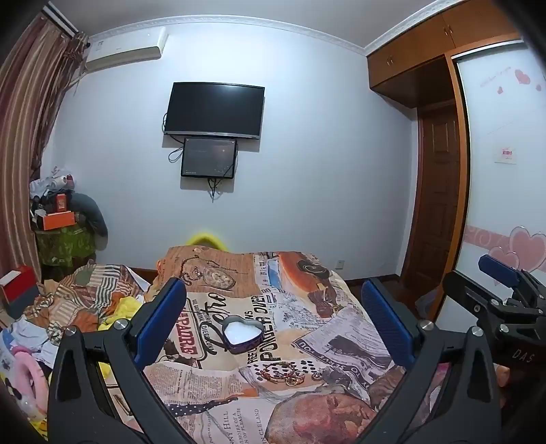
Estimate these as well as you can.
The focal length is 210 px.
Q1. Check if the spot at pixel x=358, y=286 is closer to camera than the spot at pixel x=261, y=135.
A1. No.

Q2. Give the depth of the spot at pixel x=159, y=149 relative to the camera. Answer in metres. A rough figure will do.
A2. Roughly 1.4 metres.

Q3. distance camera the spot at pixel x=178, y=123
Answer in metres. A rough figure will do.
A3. Roughly 1.3 metres.

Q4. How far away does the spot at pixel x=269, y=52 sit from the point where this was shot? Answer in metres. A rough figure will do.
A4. Roughly 1.4 metres.

